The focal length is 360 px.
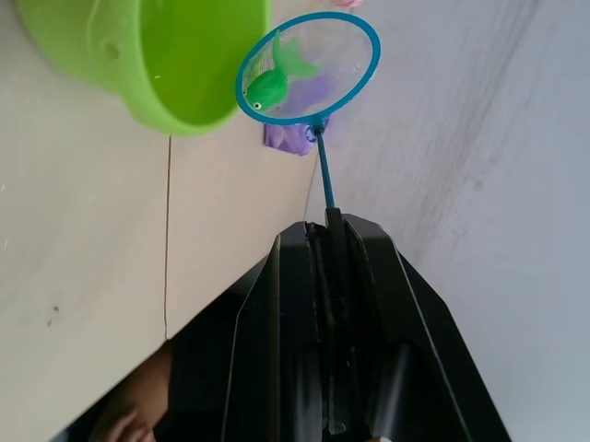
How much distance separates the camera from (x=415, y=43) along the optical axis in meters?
0.639

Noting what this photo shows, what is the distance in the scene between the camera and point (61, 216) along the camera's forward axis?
8.79 inches

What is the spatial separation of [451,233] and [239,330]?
0.742 meters

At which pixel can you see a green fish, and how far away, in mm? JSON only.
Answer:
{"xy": [271, 83], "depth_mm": 188}

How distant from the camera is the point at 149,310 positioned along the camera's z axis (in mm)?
361

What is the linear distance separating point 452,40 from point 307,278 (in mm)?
688

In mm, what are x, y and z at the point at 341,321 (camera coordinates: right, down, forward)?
(9, 19, 66)

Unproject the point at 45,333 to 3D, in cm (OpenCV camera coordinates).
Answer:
(-17.1, 8.0, 24.5)

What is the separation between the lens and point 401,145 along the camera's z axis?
71.4 centimetres

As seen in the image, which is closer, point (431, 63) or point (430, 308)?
point (430, 308)

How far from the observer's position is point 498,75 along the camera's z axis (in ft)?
1.996

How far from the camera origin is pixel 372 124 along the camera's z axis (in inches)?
28.41

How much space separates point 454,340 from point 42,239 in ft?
0.785

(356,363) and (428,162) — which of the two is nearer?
(356,363)

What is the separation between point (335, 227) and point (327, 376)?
3.3 cm

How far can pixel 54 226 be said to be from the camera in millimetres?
222

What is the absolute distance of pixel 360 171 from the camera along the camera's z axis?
77.1cm

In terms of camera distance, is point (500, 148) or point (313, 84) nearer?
point (313, 84)
